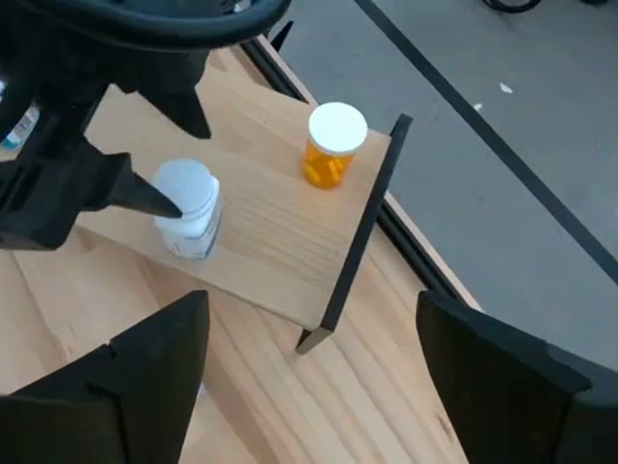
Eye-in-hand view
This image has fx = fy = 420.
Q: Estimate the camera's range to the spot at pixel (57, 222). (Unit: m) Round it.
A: Looks like 0.16 metres.
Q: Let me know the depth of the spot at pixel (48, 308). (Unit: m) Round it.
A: About 0.44 metres.
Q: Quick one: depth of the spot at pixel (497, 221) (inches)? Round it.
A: Around 61 inches.
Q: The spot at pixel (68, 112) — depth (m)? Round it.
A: 0.18 metres or so.
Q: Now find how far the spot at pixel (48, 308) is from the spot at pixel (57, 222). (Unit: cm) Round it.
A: I get 35 centimetres.
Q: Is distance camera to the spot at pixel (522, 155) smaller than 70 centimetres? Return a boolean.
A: false
